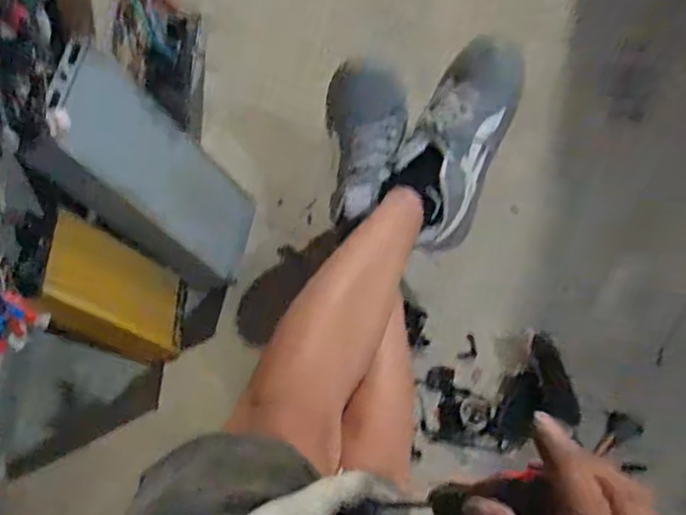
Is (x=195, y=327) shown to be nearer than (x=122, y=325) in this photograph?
No

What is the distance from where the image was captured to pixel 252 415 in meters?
0.561

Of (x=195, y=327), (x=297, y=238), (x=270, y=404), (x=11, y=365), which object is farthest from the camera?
(x=297, y=238)

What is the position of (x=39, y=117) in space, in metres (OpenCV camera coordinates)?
(-0.311, -0.147, 0.617)

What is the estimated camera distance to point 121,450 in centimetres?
72.6

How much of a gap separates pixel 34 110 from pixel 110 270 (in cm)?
19.9

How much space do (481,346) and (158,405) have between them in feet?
1.531

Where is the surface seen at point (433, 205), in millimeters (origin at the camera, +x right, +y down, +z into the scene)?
(104, -59, 827)

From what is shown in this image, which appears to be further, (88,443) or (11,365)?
(88,443)

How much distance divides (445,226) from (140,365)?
42.5cm

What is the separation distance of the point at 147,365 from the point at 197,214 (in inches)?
8.33

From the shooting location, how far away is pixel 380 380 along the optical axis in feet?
2.265

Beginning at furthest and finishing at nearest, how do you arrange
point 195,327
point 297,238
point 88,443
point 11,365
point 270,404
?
point 297,238
point 195,327
point 88,443
point 11,365
point 270,404

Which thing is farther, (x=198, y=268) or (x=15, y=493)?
(x=198, y=268)

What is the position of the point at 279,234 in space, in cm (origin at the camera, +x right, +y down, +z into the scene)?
(-9.8, -3.4, 95.3)

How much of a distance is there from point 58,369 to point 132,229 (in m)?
0.197

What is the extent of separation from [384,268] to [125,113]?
348mm

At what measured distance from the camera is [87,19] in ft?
2.155

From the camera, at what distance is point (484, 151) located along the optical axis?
85.2cm

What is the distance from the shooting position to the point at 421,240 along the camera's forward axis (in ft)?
2.759

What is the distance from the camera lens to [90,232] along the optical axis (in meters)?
0.699

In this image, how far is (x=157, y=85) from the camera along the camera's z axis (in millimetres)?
751

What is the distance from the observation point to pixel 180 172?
0.788 metres
